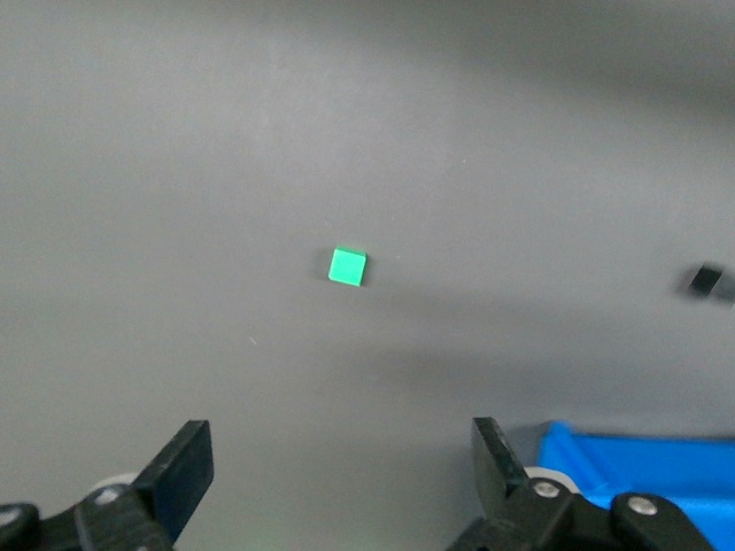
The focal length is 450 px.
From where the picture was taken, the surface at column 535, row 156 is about 52 cm away.
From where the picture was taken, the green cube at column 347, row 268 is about 53 cm away.
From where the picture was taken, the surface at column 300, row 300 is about 56 cm away.
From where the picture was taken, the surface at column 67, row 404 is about 58 cm away.
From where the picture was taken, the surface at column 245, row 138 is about 51 cm away.
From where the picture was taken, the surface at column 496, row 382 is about 58 cm away.
